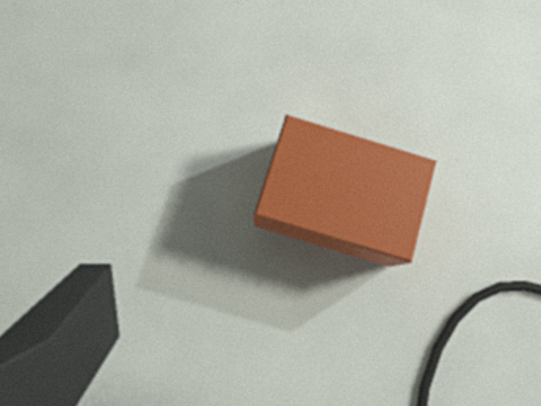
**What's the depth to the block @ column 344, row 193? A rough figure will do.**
18 cm.

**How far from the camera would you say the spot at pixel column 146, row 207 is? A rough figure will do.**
21 cm.

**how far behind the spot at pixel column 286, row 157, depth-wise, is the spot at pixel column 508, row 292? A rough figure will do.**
3 cm.

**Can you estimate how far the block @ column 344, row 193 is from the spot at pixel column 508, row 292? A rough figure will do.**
8 cm.

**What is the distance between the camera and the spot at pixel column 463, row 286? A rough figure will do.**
21 cm.

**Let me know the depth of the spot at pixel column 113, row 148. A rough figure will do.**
22 cm.

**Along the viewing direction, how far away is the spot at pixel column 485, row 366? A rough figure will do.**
21 cm.

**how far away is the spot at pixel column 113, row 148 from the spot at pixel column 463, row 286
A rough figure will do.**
13 cm.

